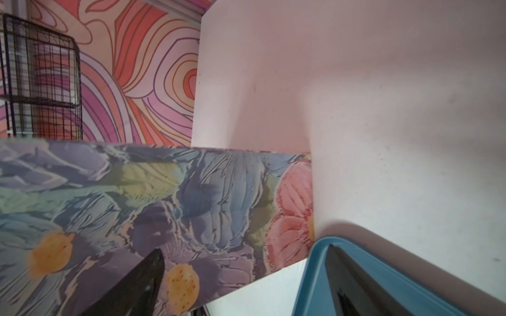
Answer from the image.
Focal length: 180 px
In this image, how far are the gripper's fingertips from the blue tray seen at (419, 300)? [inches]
5.4 in
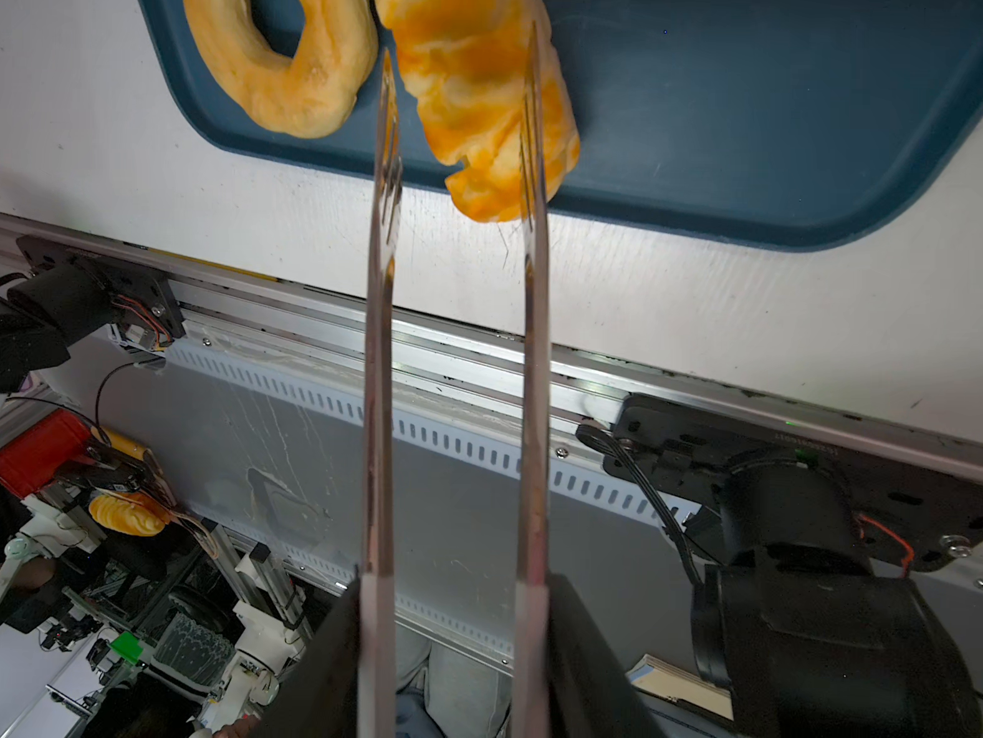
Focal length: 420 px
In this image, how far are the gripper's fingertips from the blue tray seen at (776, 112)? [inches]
8.3 in
